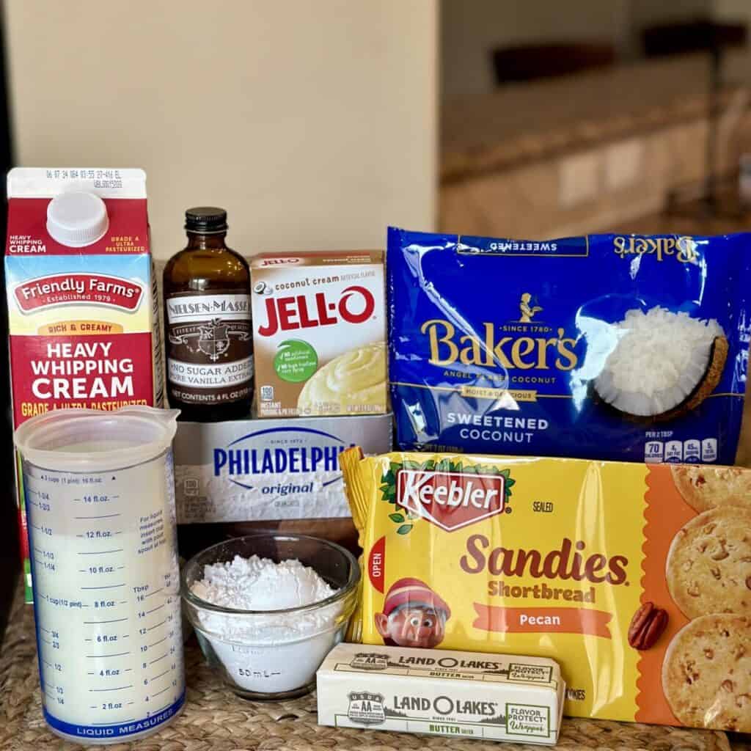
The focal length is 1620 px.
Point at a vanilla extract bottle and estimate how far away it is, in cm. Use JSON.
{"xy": [208, 323], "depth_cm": 86.5}
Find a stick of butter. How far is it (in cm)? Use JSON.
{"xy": [441, 693], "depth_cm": 78.7}
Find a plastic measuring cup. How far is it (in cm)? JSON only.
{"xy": [104, 569], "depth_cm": 77.6}
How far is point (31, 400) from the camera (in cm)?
84.6
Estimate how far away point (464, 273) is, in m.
0.88
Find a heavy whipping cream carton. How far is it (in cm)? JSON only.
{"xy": [81, 294], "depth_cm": 84.3}
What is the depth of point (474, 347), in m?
0.88
